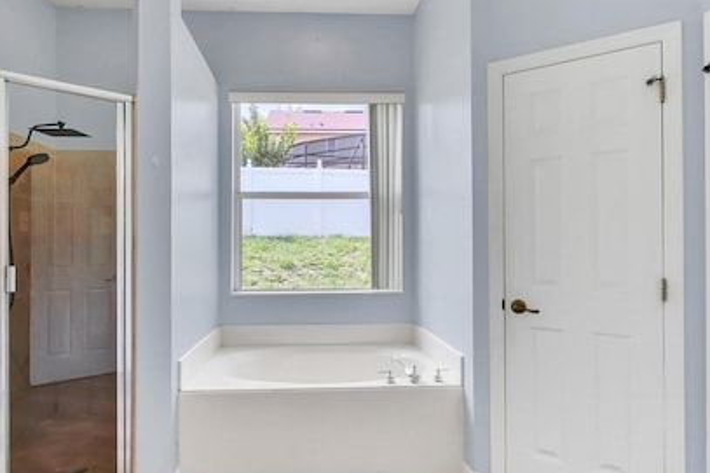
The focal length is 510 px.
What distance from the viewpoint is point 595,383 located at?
2285 millimetres

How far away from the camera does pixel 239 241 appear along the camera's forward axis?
12.4ft

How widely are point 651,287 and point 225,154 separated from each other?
2822 mm

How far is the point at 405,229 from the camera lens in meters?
3.90

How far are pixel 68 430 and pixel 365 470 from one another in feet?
4.86

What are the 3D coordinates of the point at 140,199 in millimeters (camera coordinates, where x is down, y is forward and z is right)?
(-175, 2380, -1042)

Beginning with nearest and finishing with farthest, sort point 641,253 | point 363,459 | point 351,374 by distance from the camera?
point 641,253
point 363,459
point 351,374

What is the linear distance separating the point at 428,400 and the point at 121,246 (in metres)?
1.75

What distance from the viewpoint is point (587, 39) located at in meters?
2.34

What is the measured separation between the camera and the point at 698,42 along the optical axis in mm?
2121

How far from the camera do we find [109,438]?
233 centimetres

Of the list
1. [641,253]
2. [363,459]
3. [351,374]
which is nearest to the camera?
[641,253]

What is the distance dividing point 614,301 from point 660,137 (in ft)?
2.30

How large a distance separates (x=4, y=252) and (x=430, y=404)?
2143 mm

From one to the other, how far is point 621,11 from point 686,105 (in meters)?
0.51

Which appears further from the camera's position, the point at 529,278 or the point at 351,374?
the point at 351,374

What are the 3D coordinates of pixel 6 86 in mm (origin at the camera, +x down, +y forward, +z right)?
(-628, 2030, -1465)

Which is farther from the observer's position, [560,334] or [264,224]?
[264,224]

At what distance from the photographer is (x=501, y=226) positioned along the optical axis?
2.51 metres

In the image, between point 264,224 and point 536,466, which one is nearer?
point 536,466

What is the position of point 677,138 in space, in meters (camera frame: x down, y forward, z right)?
(-0.39, 2.13, 1.29)

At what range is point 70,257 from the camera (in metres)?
2.23

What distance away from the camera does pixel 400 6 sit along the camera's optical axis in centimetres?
376
